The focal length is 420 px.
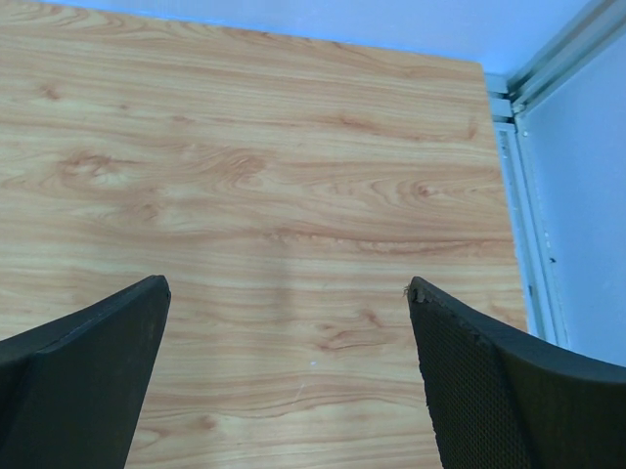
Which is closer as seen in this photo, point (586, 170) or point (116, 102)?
point (116, 102)

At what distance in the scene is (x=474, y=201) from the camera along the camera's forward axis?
385 millimetres

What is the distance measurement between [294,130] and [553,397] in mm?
327

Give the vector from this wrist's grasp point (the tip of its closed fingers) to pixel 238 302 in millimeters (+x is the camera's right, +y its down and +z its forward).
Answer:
(-45, 31, 160)

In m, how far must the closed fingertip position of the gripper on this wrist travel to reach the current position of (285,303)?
0.17

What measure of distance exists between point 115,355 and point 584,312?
42.0 cm

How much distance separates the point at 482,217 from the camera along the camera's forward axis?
1.253ft

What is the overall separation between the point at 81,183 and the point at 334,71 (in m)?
0.24

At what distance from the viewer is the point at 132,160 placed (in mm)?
323

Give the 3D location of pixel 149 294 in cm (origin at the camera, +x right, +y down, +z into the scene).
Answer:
(-5.2, 1.9, 13.1)

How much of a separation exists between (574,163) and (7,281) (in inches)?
19.30

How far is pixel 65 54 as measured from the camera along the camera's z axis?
33.7cm

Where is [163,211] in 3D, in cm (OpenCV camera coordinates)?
(-11.4, -1.8, 31.7)

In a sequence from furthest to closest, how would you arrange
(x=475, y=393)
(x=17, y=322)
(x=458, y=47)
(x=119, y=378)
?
(x=458, y=47) → (x=17, y=322) → (x=119, y=378) → (x=475, y=393)

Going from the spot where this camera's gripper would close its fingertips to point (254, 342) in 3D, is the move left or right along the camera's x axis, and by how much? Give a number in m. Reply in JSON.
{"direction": "left", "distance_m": 0.032}

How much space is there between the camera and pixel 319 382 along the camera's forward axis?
12.00 inches

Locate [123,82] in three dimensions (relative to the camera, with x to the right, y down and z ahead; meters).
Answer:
(-0.157, -0.126, 0.341)

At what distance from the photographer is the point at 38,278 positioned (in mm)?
282

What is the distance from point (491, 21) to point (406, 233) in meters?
0.22

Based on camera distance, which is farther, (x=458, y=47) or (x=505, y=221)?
(x=458, y=47)

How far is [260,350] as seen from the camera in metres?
0.30

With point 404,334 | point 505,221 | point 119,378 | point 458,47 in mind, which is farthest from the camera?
point 458,47

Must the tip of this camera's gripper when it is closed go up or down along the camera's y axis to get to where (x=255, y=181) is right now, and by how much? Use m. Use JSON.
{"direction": "up", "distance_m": 0.062}

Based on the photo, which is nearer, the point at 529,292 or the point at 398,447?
the point at 398,447

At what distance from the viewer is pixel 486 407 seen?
3.33 inches

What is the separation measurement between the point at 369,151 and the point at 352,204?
0.06 metres

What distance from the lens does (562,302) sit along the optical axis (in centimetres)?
41.6
